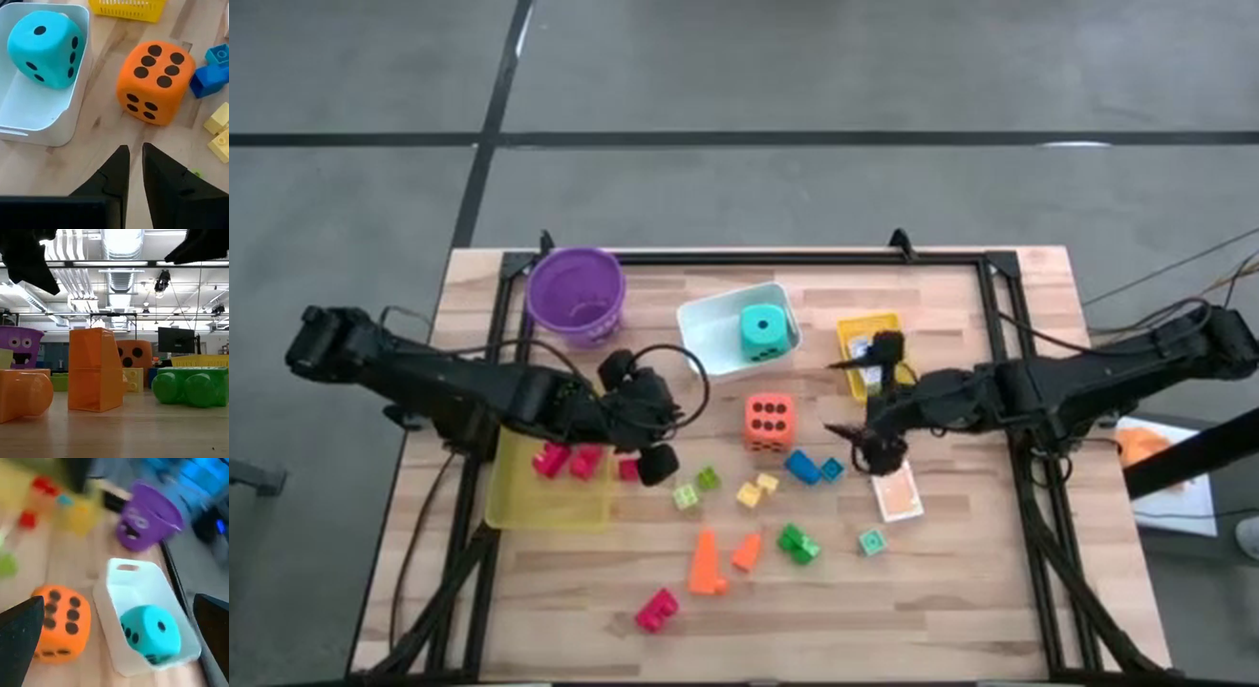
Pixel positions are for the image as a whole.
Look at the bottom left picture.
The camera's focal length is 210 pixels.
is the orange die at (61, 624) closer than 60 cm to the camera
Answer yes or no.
Yes
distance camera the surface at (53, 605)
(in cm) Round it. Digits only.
25
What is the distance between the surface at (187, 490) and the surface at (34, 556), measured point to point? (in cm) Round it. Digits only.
405
